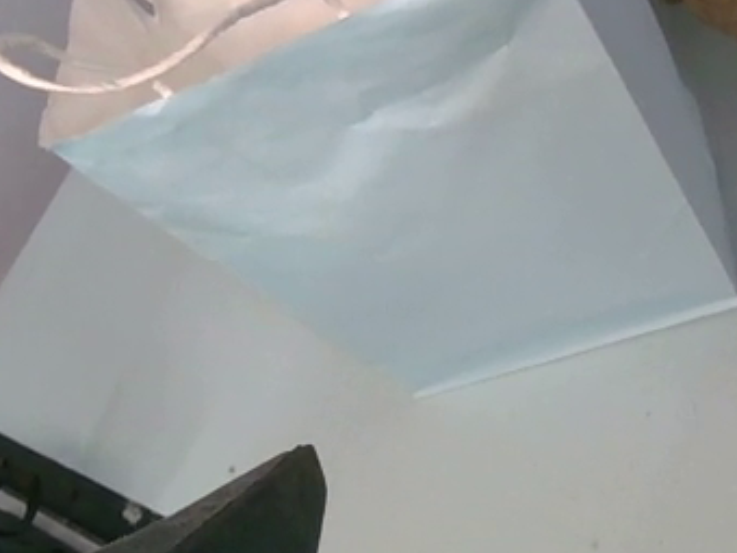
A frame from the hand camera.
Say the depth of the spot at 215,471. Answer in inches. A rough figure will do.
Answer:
25
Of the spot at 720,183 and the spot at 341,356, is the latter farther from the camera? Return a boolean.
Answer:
true
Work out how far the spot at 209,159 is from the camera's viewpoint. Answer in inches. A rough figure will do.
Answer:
16
